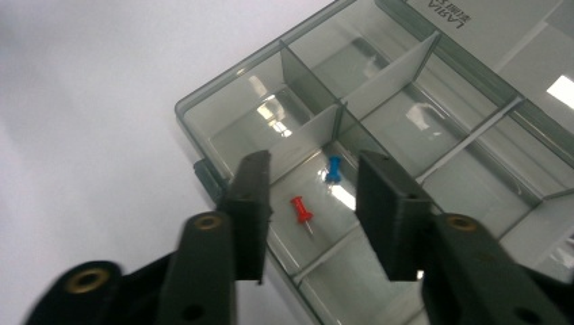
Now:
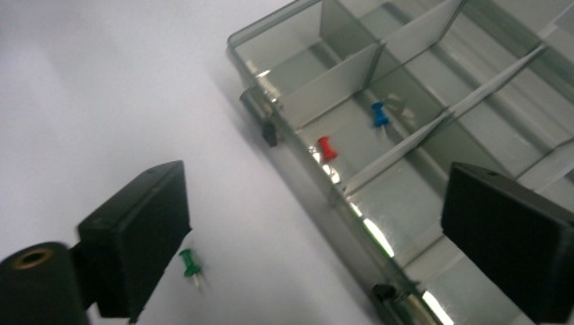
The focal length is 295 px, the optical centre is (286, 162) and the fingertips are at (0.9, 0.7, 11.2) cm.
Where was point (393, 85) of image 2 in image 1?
[356, 139]
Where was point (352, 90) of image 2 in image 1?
[320, 143]
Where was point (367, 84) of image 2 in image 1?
[336, 135]
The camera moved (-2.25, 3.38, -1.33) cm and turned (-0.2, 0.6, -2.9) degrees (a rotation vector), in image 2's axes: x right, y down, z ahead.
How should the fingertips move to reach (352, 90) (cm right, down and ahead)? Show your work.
In image 1: (320, 143)
Lens distortion: small
With the camera's turn undone = (320, 143) rotated by (0.2, -0.6, 2.9) degrees = (318, 144)
Shift in y = 144 − 90 = 54 px
Pixels from centre = 144 − 162 = -18 px
Depth = (focal length × move down − pixels from centre × move ahead) ÷ shift = (295 × 3.38 − (-18) × (-1.33)) ÷ 54 = (997.1 − 23.94) ÷ 54 = 973.16 ÷ 54 = 18.0 cm
Right of the camera = (x − centre x) × depth ÷ focal length = (352 − 286) × 18.0 ÷ 295 = 4.0 cm
Down from the camera = (y − centre y) × depth ÷ focal length = (90 − 162) × 18.0 ÷ 295 = -4.4 cm
Offset = (right, down, depth) − fingertips = (4.0, -4.4, 18.0) − (0.9, 0.7, 11.2) = (3.1, -5.1, 6.8) cm
If I closed now, would that point be between the fingertips? no
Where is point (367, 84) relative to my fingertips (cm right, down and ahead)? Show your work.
In image 1: (336, 135)
Lens distortion: small
With the camera's turn undone = (336, 135) rotated by (0.2, -0.6, 2.9) degrees = (334, 136)
Shift in y = 136 − 84 = 52 px
Pixels from centre = 136 − 162 = -26 px
Depth = (focal length × move down − pixels from centre × move ahead) ÷ shift = (295 × 3.38 − (-26) × (-1.33)) ÷ 52 = (997.1 − 34.58) ÷ 52 = 962.52 ÷ 52 = 18.5 cm
Right of the camera = (x − centre x) × depth ÷ focal length = (367 − 286) × 18.5 ÷ 295 = 5.1 cm
Down from the camera = (y − centre y) × depth ÷ focal length = (84 − 162) × 18.5 ÷ 295 = -4.9 cm
Offset = (right, down, depth) − fingertips = (5.1, -4.9, 18.5) − (0.9, 0.7, 11.2) = (4.2, -5.6, 7.3) cm
If I closed now, would that point be between the fingertips? no
